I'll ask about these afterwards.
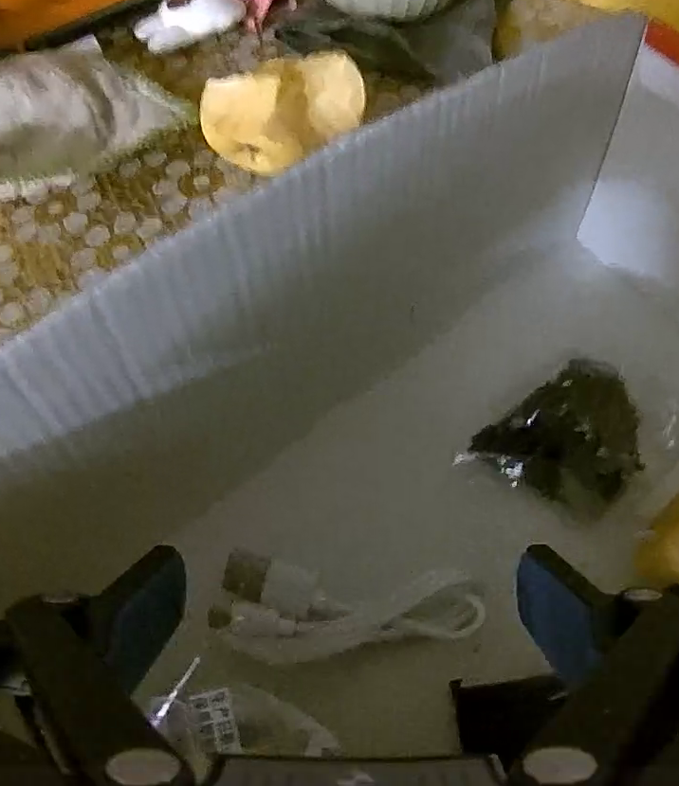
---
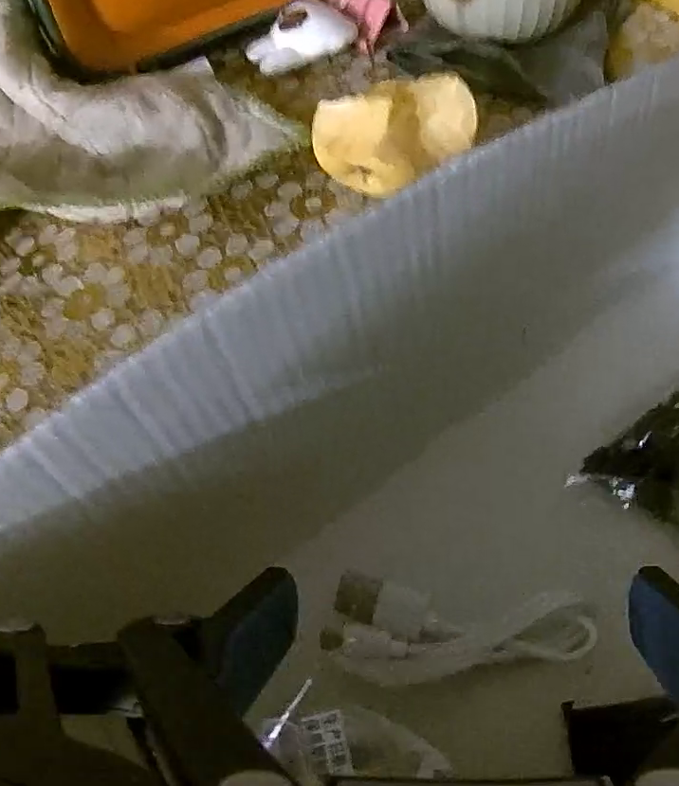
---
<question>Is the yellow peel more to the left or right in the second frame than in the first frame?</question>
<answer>right</answer>
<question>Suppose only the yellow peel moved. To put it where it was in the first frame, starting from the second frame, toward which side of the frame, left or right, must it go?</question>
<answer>left</answer>
